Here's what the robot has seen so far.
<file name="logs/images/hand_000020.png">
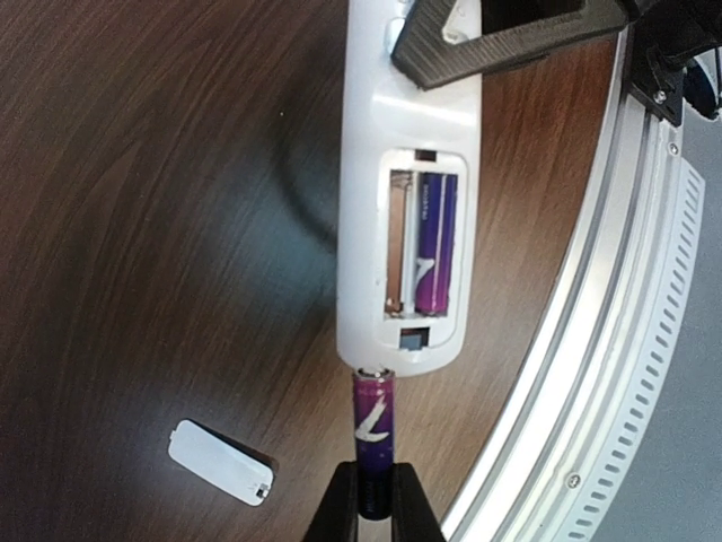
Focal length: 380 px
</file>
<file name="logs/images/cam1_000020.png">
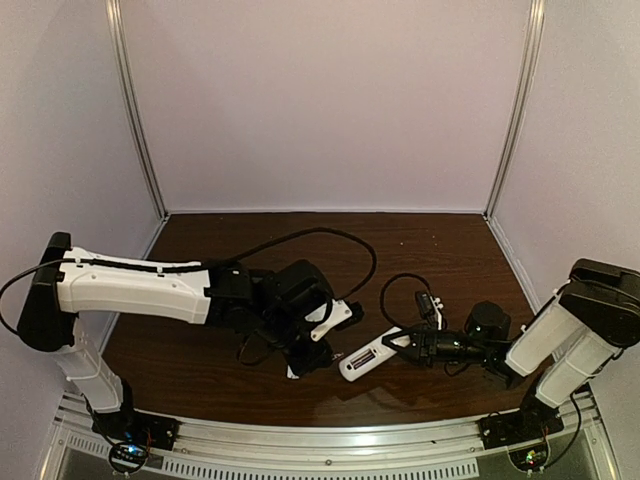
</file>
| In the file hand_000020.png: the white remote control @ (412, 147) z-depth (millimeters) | 103 |
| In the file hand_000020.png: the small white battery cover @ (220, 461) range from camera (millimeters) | 182 |
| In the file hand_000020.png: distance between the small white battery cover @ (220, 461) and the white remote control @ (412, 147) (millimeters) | 183 |
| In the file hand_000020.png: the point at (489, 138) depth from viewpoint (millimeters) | 220 |
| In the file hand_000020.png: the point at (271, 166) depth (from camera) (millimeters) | 202 |
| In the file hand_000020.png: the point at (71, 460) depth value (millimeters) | 173 |
